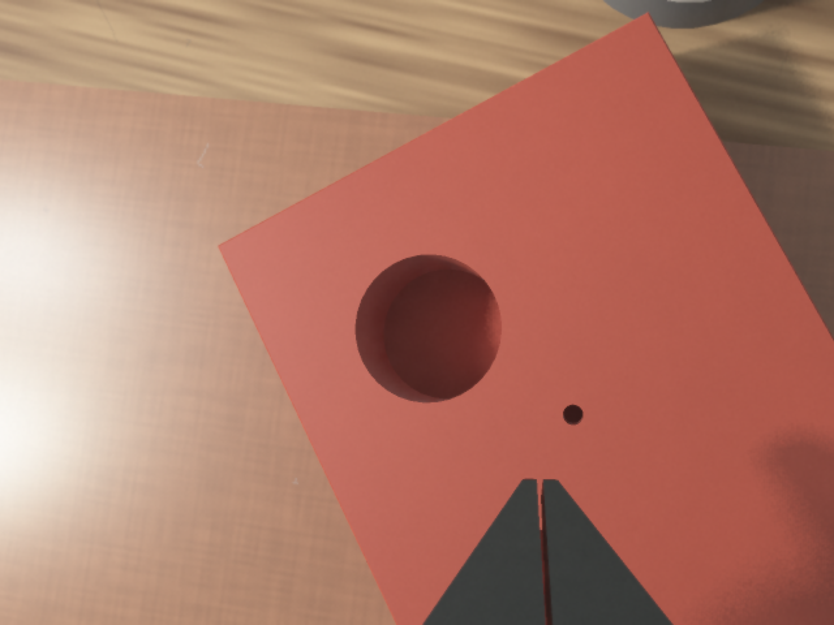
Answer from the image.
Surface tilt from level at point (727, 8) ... 90 degrees
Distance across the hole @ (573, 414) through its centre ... 0.004 meters
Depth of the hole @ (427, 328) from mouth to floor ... 0.026 meters
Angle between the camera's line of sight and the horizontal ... 77 degrees
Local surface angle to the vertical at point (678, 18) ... 0 degrees
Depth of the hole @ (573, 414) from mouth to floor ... 0.008 meters
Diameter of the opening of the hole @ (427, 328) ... 0.033 meters
